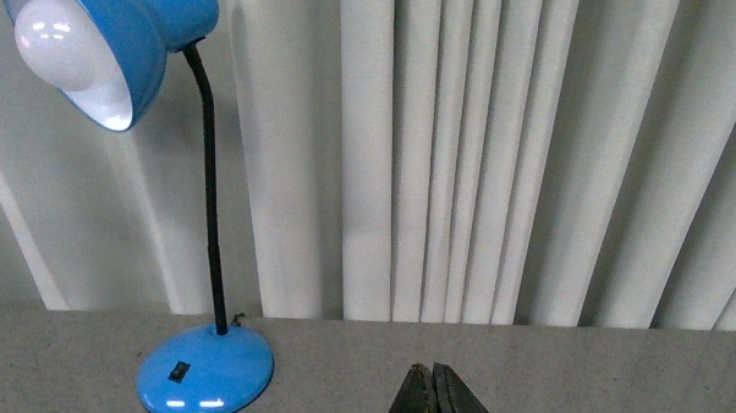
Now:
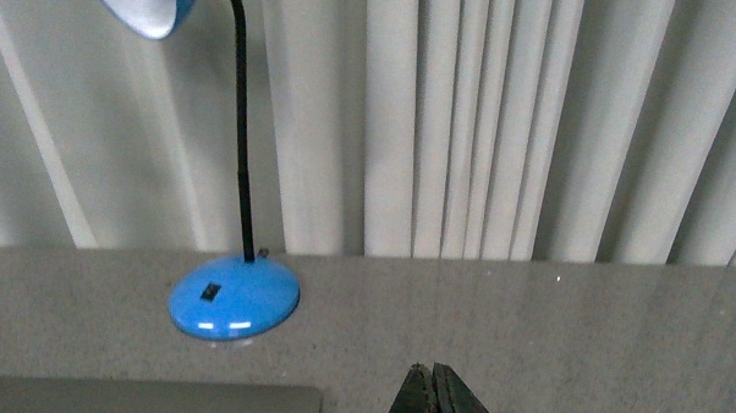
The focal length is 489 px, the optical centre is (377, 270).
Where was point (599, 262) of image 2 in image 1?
[582, 326]
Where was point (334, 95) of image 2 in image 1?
[309, 165]
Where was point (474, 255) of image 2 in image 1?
[455, 320]
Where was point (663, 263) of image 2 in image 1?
[646, 327]
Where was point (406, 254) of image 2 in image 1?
[385, 319]
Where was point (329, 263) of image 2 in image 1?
[306, 329]
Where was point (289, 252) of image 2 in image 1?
[265, 315]
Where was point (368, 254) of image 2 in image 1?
[347, 319]
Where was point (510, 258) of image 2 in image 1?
[491, 322]
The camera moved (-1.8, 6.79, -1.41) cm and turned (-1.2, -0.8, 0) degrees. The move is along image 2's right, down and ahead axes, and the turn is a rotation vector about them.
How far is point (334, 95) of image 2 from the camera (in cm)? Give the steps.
Same point in image 1: (309, 165)
Lens distortion: small
Corrected for the turn = (309, 165) rotated by (1.2, 0.8, 0) degrees = (316, 154)
Disparity in y = 154 - 95 = 59 px
Pixels from centre = 154 - 270 = -116 px
Depth = (focal length * move down - pixels from centre * move ahead) / disparity = (489 * 6.79 - (-116) * (-1.41)) / 59 = (3320.31 - 163.56) / 59 = 3156.75 / 59 = 53.5 cm
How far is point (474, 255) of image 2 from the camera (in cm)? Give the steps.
Same point in image 1: (455, 320)
Lens distortion: small
Corrected for the turn = (455, 320) rotated by (1.2, 0.8, 0) degrees = (462, 310)
Disparity in y = 310 - 255 = 55 px
Pixels from centre = 310 - 270 = 40 px
Depth = (focal length * move down - pixels from centre * move ahead) / disparity = (489 * 6.79 - 40 * (-1.41)) / 55 = (3320.31 - (-56.4)) / 55 = 3376.71 / 55 = 61.4 cm
